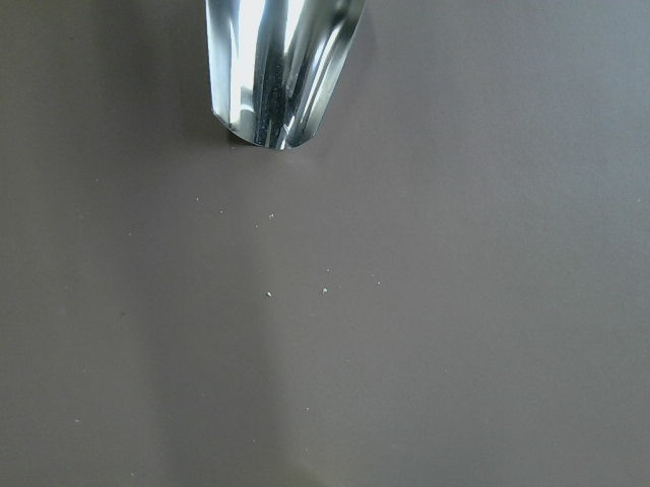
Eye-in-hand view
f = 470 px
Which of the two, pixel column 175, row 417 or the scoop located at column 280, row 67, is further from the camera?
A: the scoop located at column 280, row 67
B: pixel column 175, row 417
B
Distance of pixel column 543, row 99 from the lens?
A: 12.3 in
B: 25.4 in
A
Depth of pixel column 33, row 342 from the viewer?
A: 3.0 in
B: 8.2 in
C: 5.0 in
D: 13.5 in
D
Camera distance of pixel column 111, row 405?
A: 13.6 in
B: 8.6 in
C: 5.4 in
A
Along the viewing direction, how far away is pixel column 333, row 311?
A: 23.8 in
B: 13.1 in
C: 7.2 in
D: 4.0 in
B
